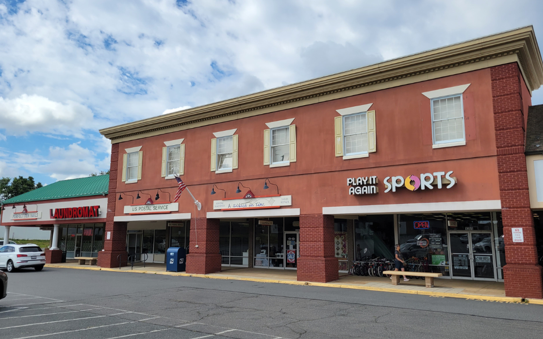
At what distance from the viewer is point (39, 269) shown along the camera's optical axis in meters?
24.8

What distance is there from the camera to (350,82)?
17.8 m

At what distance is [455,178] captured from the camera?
49.5 feet

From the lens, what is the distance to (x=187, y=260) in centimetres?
2218

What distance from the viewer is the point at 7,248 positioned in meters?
24.7

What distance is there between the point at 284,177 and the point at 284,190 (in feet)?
1.94

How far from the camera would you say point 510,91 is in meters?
14.5

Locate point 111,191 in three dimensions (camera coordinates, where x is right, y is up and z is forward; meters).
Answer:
(-9.86, -1.38, 26.40)

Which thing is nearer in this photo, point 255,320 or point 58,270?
point 255,320

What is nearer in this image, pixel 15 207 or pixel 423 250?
pixel 423 250

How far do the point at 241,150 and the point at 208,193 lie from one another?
117 inches

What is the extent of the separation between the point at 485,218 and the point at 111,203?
2045 cm

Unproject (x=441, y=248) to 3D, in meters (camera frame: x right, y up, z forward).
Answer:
(7.43, -3.46, 18.85)

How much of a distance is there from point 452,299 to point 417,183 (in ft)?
13.7

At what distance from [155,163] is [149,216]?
3003 millimetres

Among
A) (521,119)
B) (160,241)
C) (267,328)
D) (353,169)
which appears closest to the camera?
(267,328)

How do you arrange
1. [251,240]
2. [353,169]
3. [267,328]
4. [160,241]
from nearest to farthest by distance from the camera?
[267,328] → [353,169] → [251,240] → [160,241]

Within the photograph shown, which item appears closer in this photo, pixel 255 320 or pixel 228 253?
pixel 255 320

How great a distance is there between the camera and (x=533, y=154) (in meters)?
13.9

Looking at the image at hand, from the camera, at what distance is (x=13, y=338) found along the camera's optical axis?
8.21 meters

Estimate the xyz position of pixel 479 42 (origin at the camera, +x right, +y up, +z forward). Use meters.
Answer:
(7.19, 4.38, 14.81)

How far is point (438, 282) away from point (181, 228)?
16736mm

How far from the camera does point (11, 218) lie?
3296cm
